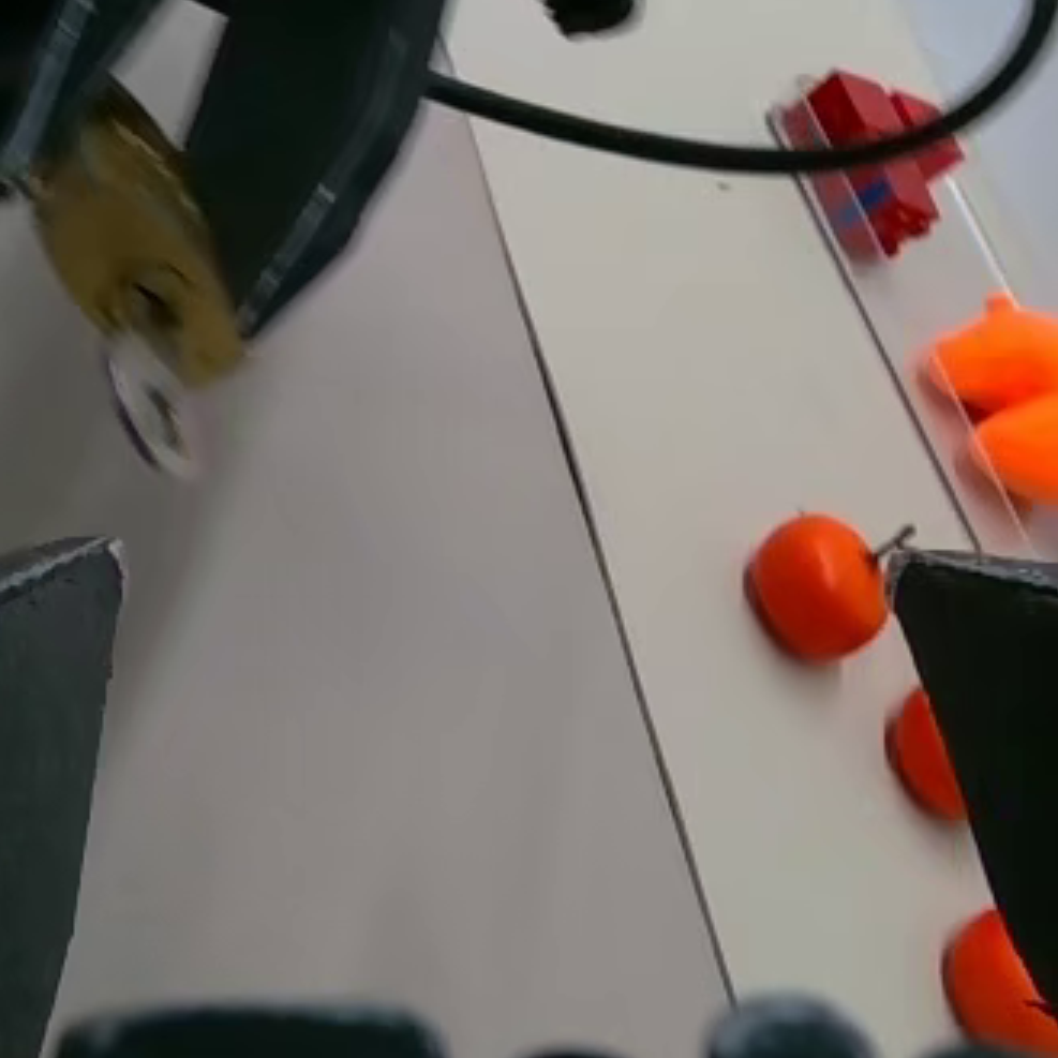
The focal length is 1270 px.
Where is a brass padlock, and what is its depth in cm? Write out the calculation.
Location: (114, 207)
Edge pixels: (85, 122), (173, 374)
Size in pixels = √((173 − 85)² + (374 − 122)²) = 267 px
True size ≈ 2.4 cm
Distance from the camera = focal length × true size / size in pixels = 1270 × 2.4 / 267 = 11.4 cm
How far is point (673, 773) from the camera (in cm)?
31.8
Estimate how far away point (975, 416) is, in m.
0.503
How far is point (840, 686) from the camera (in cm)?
37.7
